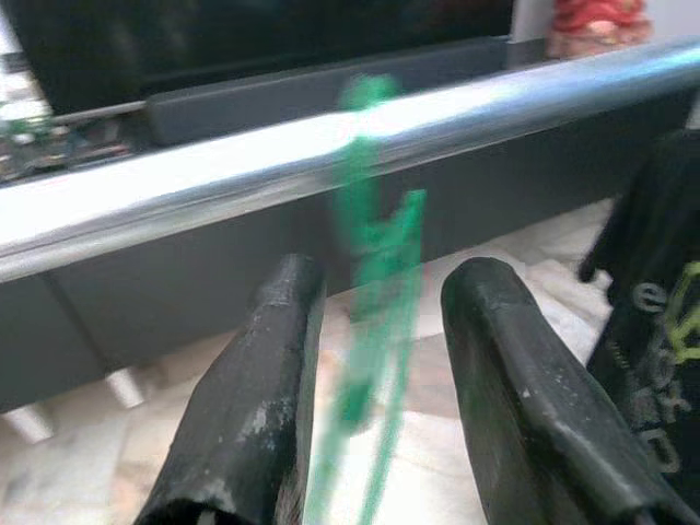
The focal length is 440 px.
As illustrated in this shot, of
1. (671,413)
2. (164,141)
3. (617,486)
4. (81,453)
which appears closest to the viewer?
(617,486)

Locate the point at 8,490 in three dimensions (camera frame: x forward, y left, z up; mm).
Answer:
(838, 668, -435)

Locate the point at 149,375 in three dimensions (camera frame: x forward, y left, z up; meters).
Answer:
(1.042, 0.493, -0.267)

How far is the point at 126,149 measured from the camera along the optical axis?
0.722 m

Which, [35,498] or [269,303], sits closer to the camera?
[269,303]

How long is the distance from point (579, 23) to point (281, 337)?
1.240 m

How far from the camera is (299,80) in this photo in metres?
0.782

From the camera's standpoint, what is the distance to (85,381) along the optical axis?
79.6 centimetres

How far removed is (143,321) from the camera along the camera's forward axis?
0.793 metres

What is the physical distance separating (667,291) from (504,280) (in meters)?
0.358

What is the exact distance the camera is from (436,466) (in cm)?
84.2

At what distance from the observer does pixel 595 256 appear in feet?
1.515

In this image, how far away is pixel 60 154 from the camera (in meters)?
0.698

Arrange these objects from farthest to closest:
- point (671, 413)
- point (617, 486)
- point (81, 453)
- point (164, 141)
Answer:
point (81, 453) > point (164, 141) > point (671, 413) > point (617, 486)

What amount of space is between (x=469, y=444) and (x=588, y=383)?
1.27 inches

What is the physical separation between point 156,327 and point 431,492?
0.592 metres

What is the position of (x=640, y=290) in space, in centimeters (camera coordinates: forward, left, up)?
(38.7, -25.1, -2.3)

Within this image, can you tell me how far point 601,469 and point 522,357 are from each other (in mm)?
18

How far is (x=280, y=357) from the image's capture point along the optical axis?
0.063 meters

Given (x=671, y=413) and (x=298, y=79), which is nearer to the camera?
(x=671, y=413)

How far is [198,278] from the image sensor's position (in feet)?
2.581

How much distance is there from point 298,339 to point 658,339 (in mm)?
411
